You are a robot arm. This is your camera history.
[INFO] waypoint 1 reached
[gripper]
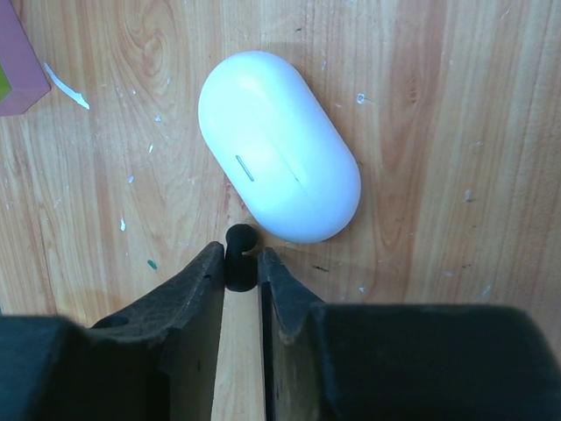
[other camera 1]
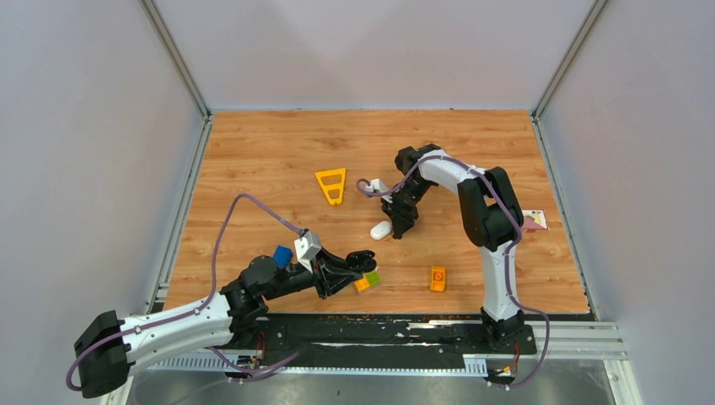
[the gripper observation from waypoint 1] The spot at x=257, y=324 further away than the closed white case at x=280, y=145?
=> yes
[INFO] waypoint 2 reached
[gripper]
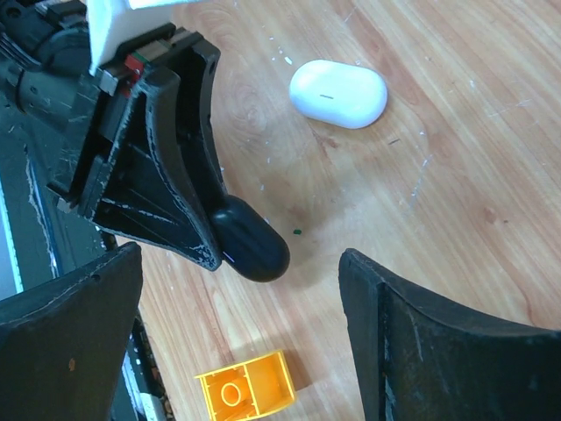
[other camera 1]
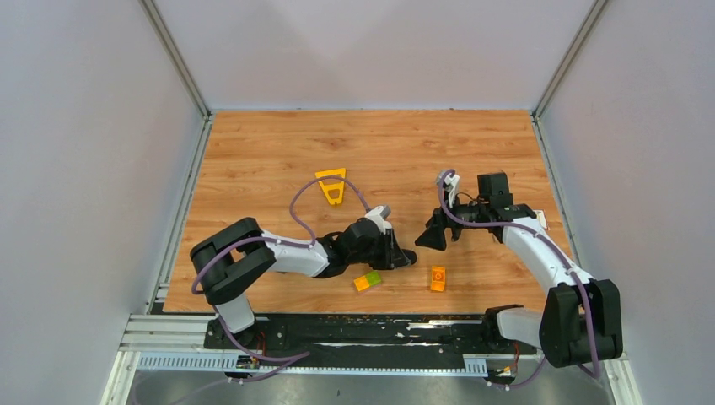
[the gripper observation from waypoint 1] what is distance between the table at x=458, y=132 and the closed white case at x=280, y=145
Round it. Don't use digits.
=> five centimetres
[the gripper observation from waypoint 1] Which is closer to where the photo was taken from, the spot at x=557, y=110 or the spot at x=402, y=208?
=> the spot at x=557, y=110
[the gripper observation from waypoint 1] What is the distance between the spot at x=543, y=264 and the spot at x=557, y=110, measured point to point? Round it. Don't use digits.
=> five centimetres
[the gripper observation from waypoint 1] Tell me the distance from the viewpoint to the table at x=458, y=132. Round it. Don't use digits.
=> twelve centimetres
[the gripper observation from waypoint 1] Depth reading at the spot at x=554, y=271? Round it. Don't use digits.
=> twelve centimetres
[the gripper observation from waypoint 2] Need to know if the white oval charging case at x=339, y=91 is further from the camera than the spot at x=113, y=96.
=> yes
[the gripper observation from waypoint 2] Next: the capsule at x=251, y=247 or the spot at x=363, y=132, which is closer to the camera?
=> the capsule at x=251, y=247
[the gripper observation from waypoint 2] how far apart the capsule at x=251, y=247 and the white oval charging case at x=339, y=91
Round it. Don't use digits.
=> eleven centimetres
